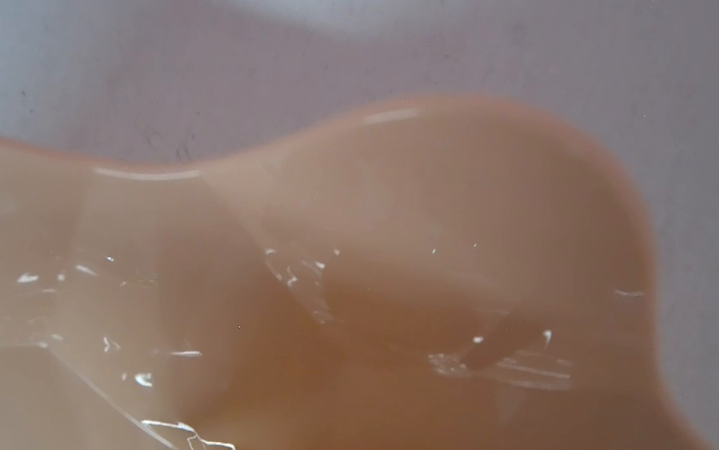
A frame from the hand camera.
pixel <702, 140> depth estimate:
12.6 centimeters.
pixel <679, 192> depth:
12.5 centimeters.
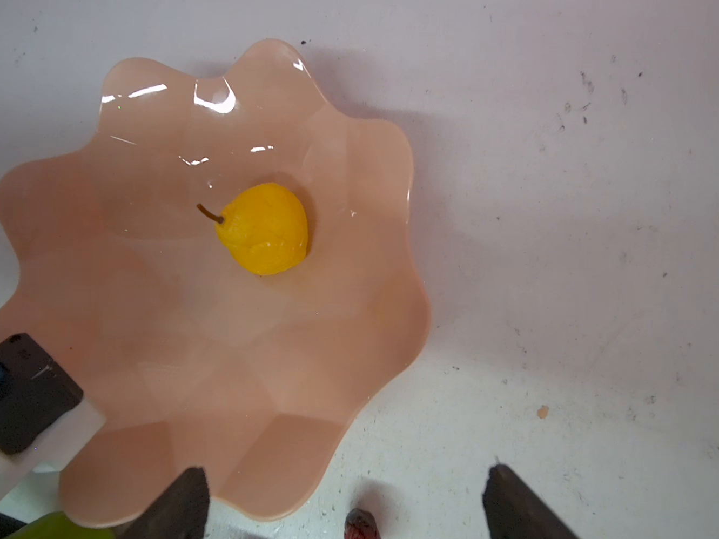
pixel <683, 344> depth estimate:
22.9 centimeters.
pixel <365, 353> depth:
19.8 centimeters.
